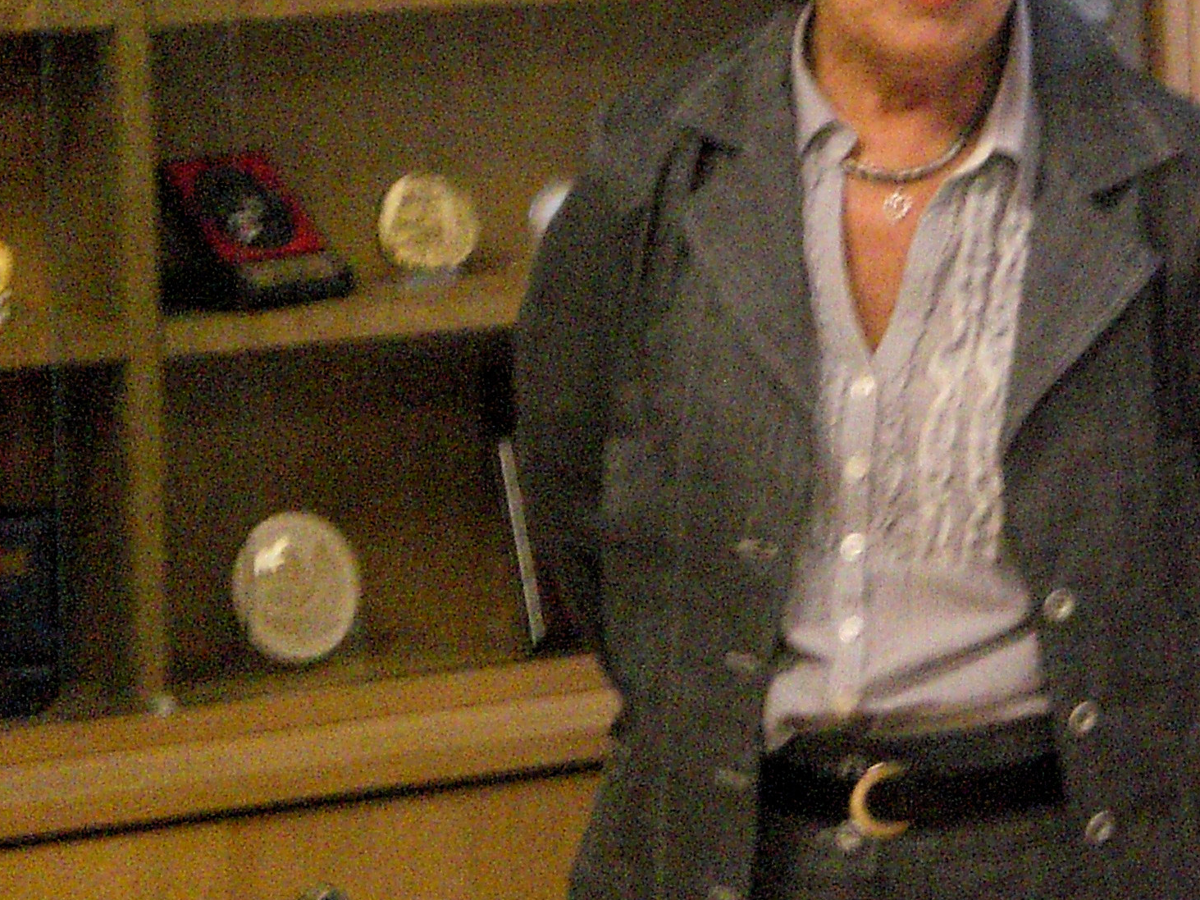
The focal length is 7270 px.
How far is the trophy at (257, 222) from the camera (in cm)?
445.8
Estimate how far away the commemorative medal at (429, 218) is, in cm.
452.0
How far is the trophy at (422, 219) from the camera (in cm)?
452.0
